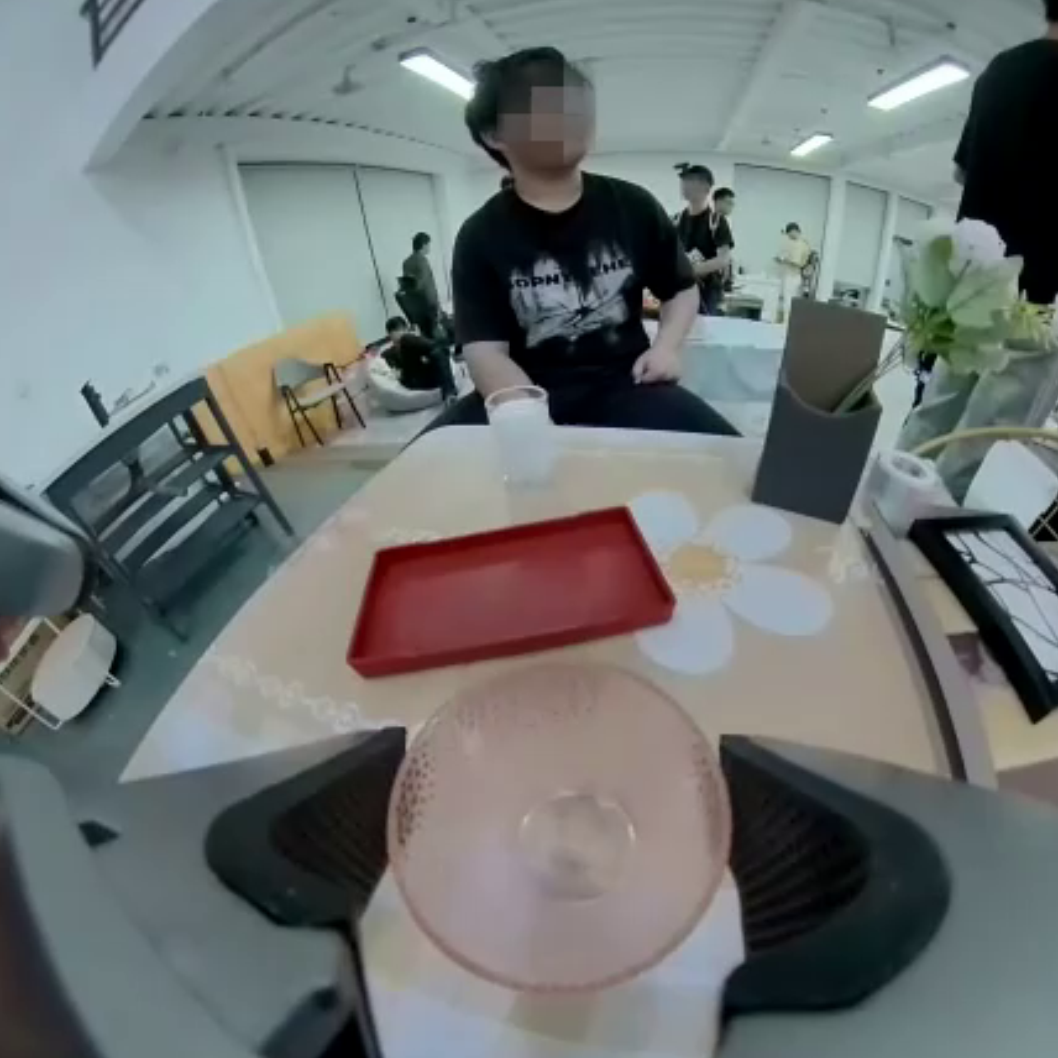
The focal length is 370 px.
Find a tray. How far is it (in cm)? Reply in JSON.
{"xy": [510, 594], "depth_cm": 24.7}
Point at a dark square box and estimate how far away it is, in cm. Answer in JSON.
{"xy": [824, 446], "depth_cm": 25.3}
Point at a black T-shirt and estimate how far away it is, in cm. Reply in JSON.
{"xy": [569, 278], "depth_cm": 64.0}
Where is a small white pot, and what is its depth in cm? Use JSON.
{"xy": [517, 431], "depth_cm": 31.7}
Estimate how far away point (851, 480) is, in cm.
25.3
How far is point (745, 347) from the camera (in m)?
1.477
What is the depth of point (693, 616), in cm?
22.4
